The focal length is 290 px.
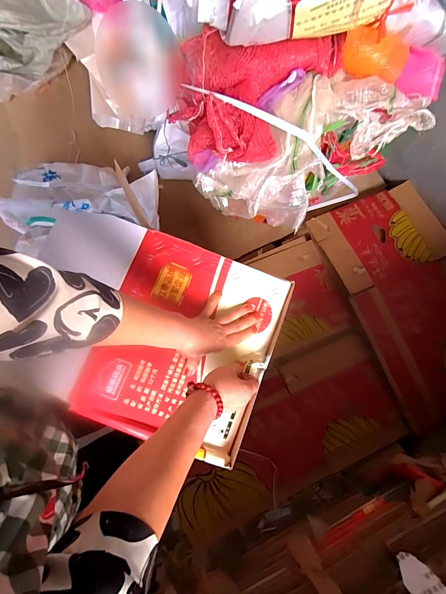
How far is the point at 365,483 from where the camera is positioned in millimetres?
881

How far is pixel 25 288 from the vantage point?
0.230 metres

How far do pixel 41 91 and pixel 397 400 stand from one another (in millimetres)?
1683

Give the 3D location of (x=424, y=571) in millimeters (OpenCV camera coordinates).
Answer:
(313, 427, 456)

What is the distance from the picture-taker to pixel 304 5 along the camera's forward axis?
0.464 metres

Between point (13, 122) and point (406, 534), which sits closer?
point (406, 534)

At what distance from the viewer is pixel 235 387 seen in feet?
1.343

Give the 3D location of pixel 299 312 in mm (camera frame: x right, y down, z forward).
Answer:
(251, 50, 971)

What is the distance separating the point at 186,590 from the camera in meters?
0.854

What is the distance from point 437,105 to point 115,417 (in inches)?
40.77

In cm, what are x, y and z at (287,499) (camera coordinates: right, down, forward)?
(19.4, 61.3, 89.1)

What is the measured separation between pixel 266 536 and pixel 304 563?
11.53 inches

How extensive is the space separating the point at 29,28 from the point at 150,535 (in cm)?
138.7

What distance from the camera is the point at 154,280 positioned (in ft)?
1.677

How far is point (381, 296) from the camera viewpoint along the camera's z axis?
0.908m

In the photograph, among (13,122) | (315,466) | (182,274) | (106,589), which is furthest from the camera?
(13,122)

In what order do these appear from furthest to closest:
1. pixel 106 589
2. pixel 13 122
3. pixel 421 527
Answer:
pixel 13 122
pixel 421 527
pixel 106 589

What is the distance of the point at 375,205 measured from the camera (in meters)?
0.963

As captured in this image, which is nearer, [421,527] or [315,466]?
[421,527]

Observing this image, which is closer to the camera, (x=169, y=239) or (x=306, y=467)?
(x=169, y=239)

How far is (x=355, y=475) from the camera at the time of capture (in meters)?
0.911

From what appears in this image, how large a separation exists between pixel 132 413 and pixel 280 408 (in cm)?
60.5

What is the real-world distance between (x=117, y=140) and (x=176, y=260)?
0.983 meters
